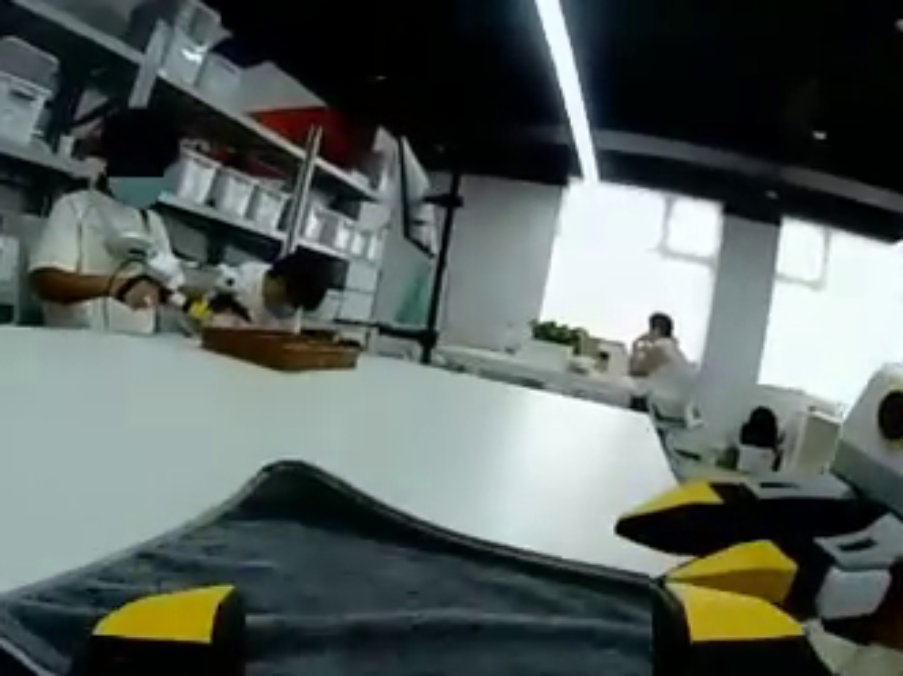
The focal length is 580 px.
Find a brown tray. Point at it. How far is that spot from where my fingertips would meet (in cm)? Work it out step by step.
Where the fingertips would meet: pixel (428, 562), depth ≈ 12.4 cm
Brown tray: pixel (287, 352), depth ≈ 114.8 cm
Ahead = object depth - fingertip depth = 114.8 - 12.4 = 102.4 cm
Right of the fingertips ≈ -30.6 cm
Down from the fingertips ≈ -2.4 cm
Distance = √(ahead² + right² + down²) = √(102.4² + (-30.6)² + (-2.4)²) = 106.9 cm
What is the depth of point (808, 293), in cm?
474.5
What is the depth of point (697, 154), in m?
4.419
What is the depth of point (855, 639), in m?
0.212
